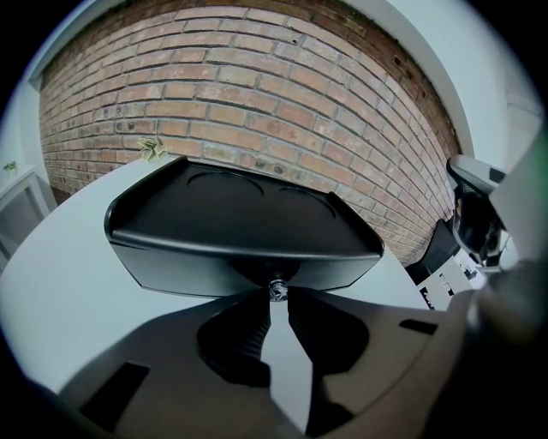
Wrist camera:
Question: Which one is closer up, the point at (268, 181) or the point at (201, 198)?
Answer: point at (201, 198)

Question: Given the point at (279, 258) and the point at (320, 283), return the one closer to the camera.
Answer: point at (279, 258)

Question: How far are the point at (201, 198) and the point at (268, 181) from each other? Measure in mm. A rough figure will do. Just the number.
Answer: 89

